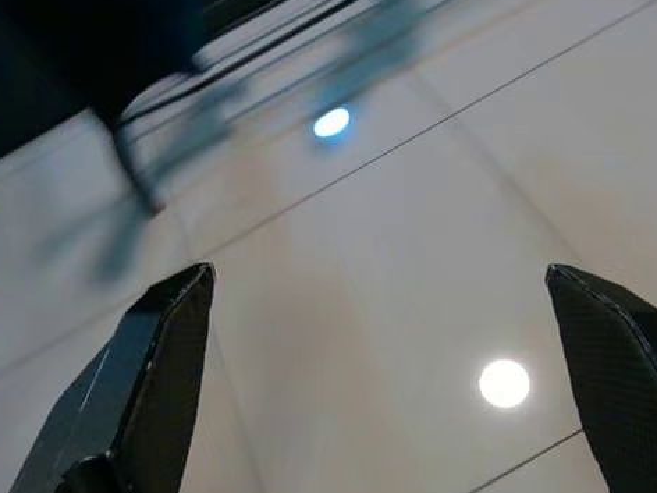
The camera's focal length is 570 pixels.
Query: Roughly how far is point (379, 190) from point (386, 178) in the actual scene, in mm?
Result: approx. 23 millimeters
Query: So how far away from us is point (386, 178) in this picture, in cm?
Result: approx. 91.2 centimeters
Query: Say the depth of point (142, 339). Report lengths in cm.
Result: approx. 8.5 centimeters
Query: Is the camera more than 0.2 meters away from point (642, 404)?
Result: no
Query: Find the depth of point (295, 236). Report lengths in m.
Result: approx. 0.945 meters
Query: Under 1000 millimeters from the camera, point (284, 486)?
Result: yes
